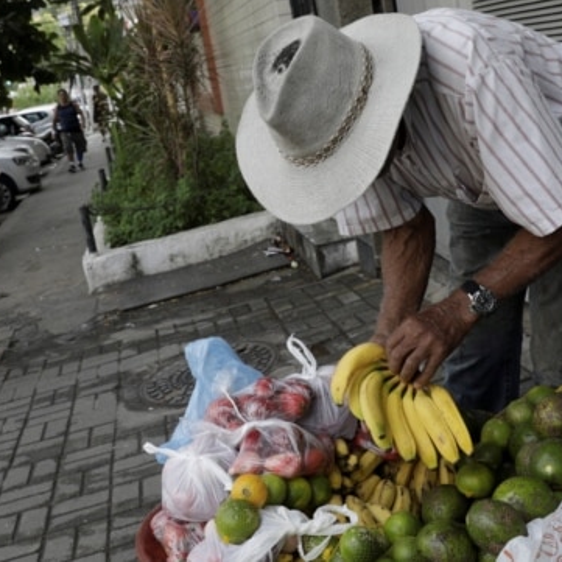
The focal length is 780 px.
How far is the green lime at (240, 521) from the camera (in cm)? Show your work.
Edge pixels: (214, 521), (261, 521)
True size: about 11.0 cm
Apparent size = 261 - 214 = 47 px
Depth = focal length * true size / apparent size = 780 * 11.0 / 47 = 182.6 cm
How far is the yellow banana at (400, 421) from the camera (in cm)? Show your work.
Edge pixels: (392, 378), (410, 461)
True size: about 21.1 cm
Apparent size = sqrt((410 - 392)^2 + (461 - 378)^2) = 85 px
Depth = focal length * true size / apparent size = 780 * 21.1 / 85 = 193.6 cm
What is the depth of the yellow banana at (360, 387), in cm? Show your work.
Edge pixels: (383, 365), (356, 418)
True size: about 15.4 cm
Apparent size = sqrt((383 - 356)^2 + (418 - 365)^2) = 59 px
Depth = focal length * true size / apparent size = 780 * 15.4 / 59 = 203.6 cm
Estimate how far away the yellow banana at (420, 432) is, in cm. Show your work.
Edge pixels: (406, 391), (434, 468)
True size: about 20.6 cm
Apparent size = sqrt((434 - 406)^2 + (468 - 391)^2) = 82 px
Depth = focal length * true size / apparent size = 780 * 20.6 / 82 = 196.0 cm
